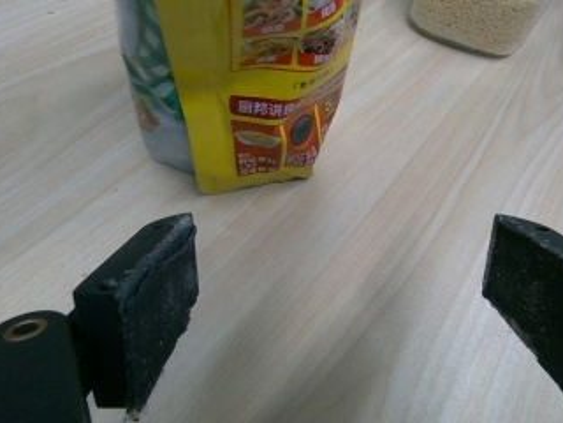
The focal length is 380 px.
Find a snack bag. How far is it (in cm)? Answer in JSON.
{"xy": [243, 57], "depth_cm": 10.6}
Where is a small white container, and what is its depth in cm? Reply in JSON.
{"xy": [484, 27], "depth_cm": 21.4}
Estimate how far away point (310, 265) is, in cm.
14.2
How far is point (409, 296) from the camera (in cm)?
14.0
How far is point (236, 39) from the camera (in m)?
0.100
